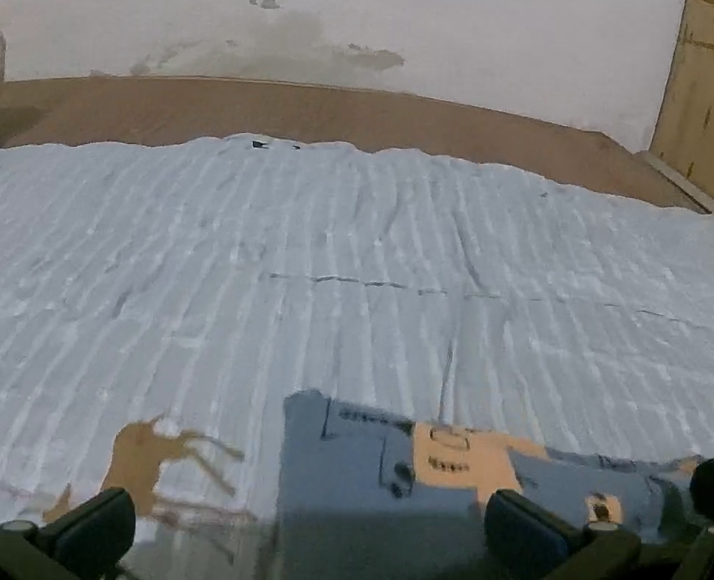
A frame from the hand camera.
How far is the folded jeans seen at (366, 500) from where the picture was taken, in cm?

It's about 18.3 centimetres away.

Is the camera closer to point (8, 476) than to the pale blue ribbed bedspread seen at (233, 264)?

Yes

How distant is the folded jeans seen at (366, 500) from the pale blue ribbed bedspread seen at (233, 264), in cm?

Around 23.9 centimetres, point to point.

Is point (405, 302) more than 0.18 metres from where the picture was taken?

Yes

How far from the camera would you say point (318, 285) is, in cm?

About 37.0 centimetres from the camera.

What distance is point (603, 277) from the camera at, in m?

Roughly 0.433 metres.

